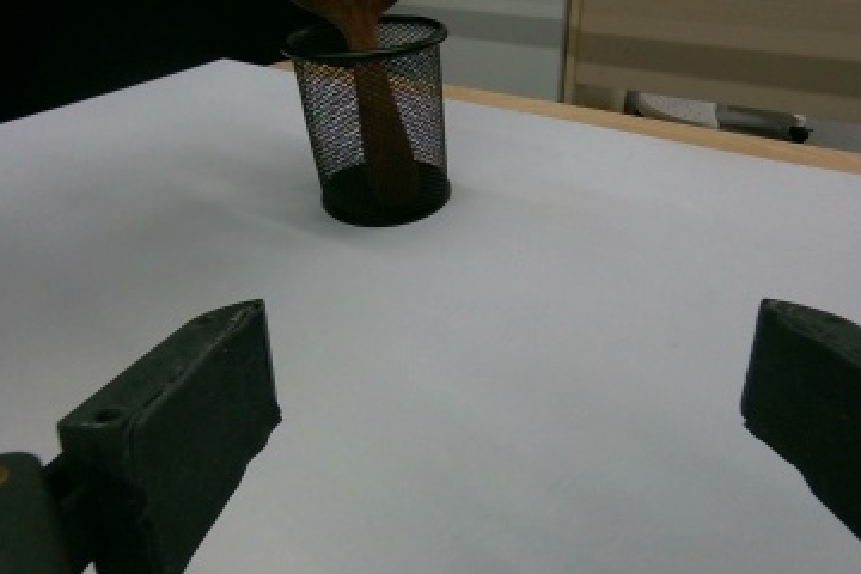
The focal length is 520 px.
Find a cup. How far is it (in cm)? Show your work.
Location: (426, 108)
Opposite edges: (369, 50), (389, 226)
Span in pixels = √((389 - 369)² + (226 - 50)²) = 177 px
Actual span ≈ 9.7 cm
Depth = focal length · actual span / span in pixels = 520 · 9.7 / 177 = 28.5 cm
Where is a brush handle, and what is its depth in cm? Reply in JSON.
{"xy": [379, 132], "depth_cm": 27.8}
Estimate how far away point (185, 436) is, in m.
0.07
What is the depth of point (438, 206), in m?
0.32
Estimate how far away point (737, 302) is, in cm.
24.5
